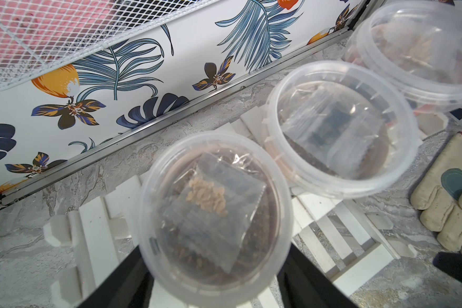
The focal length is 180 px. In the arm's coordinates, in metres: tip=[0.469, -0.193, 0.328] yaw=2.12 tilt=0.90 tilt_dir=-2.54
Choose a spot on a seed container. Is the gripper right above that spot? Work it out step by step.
Seed container: at (214, 216)
Going straight down, the gripper lands at: (224, 238)
Offset right in the picture ≈ 0.001 m
Offset up in the picture ≈ 0.013 m
Picture right, in the arm's axes = (cos(yaw), sin(yaw)) = (cos(2.12), sin(2.12)) = (-0.522, 0.853)
Picture up, in the arm's axes = (-sin(yaw), cos(yaw)) = (-0.853, -0.522)
Move = offset right * picture right + offset up * picture up = 0.001 * (-0.522, 0.853) + 0.013 * (-0.853, -0.522) = (-0.012, -0.006) m
Goal = tip + move = (0.469, -0.193) + (-0.012, -0.006) = (0.457, -0.199) m
Distance to move = sqrt((-0.012)^2 + (-0.006)^2) = 0.013 m
Lined up (within 0.02 m)? 0.013 < 0.02, so yes
